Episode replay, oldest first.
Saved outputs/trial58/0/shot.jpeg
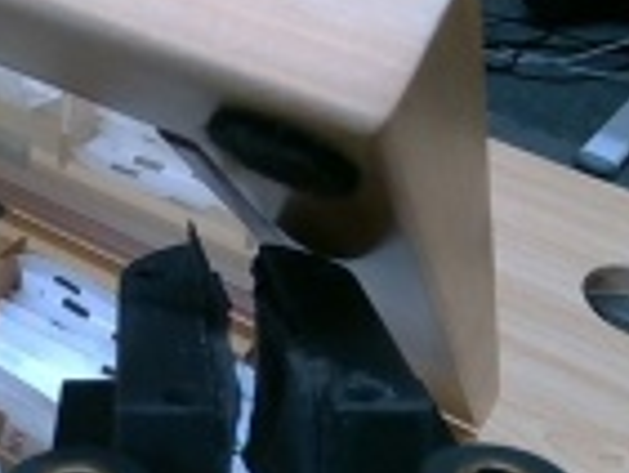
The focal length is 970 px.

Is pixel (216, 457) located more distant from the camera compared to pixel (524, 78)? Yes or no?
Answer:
No.
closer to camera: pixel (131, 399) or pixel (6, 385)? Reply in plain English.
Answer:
In this photo, of pixel (131, 399) and pixel (6, 385), the one closer to the camera is pixel (131, 399).
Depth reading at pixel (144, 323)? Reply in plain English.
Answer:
Pixel (144, 323) appears at a camera distance of 86 mm.
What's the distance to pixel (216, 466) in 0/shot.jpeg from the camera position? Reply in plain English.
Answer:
The picture puts pixel (216, 466) in 0/shot.jpeg at a depth of 74 mm.
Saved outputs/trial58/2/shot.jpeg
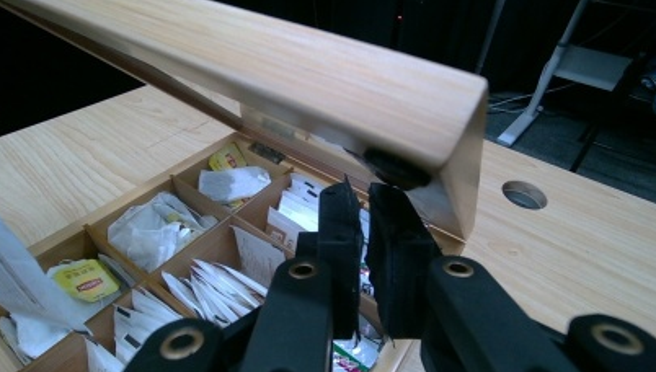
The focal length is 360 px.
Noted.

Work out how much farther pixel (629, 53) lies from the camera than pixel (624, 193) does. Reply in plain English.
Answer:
The distance from the camera to pixel (629, 53) minus the distance to pixel (624, 193) comes out to 1239 mm.
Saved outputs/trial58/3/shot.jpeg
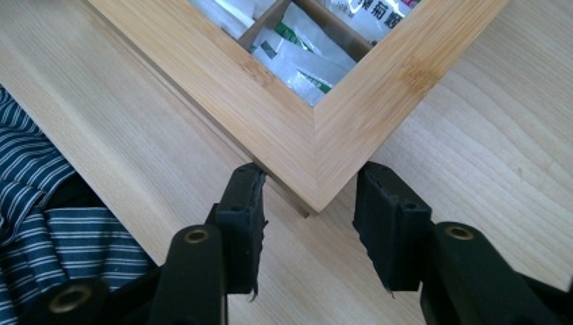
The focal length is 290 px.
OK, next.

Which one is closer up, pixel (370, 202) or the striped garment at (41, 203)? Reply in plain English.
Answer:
Comparing pixel (370, 202) with the striped garment at (41, 203), the nearer to the camera is pixel (370, 202).
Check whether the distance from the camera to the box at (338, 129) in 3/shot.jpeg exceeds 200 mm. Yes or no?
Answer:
No.
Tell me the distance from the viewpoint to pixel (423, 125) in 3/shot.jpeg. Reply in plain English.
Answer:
In camera coordinates, pixel (423, 125) in 3/shot.jpeg has a depth of 206 mm.
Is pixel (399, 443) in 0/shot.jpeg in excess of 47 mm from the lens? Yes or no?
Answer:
Yes.
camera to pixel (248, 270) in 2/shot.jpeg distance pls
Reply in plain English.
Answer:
Pixel (248, 270) in 2/shot.jpeg has a depth from the camera of 267 mm.
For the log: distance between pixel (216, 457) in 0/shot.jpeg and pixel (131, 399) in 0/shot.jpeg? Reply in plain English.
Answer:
From pixel (216, 457) in 0/shot.jpeg to pixel (131, 399) in 0/shot.jpeg it is 8 mm.
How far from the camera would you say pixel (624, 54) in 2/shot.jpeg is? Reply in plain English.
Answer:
The camera is separated from pixel (624, 54) in 2/shot.jpeg by 1641 mm.
